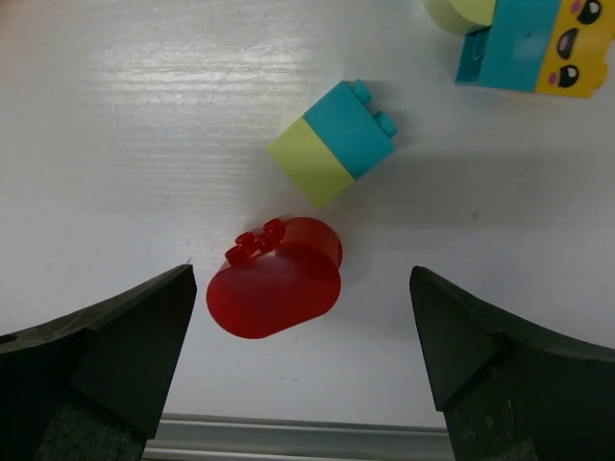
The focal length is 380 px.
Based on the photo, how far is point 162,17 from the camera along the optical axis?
15.8 centimetres

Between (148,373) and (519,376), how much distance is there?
0.097 metres

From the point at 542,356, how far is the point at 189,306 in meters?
0.121

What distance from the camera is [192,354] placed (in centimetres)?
22.2

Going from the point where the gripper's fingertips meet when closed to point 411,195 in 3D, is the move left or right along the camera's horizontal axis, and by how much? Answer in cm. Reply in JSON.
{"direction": "right", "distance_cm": 5.0}

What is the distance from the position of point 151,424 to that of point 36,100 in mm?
158

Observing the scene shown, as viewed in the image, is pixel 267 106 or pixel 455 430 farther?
pixel 267 106

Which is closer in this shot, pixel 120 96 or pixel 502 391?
pixel 502 391

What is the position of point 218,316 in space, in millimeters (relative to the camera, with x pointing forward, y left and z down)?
(171, 44, 40)

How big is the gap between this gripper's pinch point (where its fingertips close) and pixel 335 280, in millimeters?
18

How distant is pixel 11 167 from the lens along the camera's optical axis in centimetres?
18.9

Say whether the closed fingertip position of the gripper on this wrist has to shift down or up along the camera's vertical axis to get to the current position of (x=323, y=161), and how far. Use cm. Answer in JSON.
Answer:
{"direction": "up", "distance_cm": 4.4}

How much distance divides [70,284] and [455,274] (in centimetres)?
21.0

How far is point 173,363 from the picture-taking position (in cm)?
13.0

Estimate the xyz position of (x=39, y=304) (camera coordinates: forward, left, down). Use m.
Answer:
(0.219, 0.162, 0.045)

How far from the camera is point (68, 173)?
0.187 meters

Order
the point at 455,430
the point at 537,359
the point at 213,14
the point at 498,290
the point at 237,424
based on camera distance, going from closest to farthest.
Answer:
1. the point at 537,359
2. the point at 455,430
3. the point at 213,14
4. the point at 498,290
5. the point at 237,424

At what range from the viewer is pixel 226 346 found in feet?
0.714

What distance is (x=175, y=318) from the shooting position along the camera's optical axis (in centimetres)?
13.1

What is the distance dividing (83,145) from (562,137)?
0.220 metres

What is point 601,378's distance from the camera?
49 mm

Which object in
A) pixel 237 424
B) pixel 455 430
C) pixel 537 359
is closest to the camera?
pixel 537 359

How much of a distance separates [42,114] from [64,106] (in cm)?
1.3

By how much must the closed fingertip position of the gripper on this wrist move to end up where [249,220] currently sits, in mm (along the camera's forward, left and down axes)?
(39, 27, -23)

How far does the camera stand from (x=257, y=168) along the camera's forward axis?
7.01 inches

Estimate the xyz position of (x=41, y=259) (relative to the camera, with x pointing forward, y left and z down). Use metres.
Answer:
(0.208, 0.153, 0.018)
